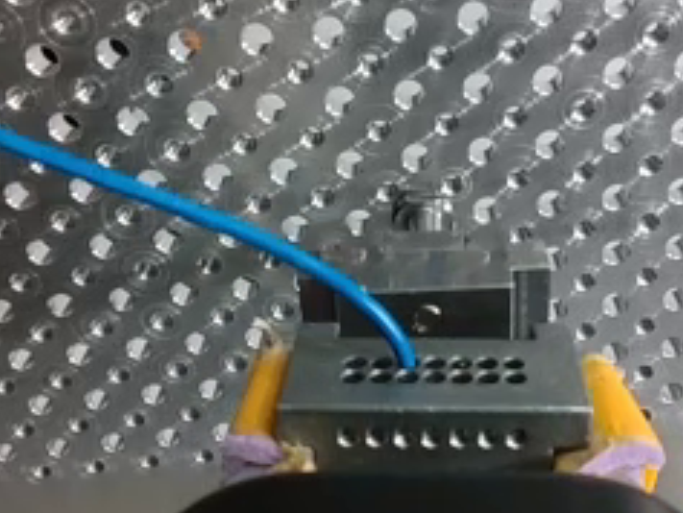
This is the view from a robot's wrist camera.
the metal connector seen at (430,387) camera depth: 0.12 metres.
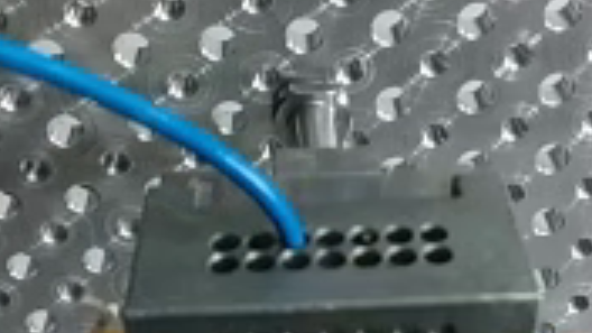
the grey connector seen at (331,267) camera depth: 0.12 metres.
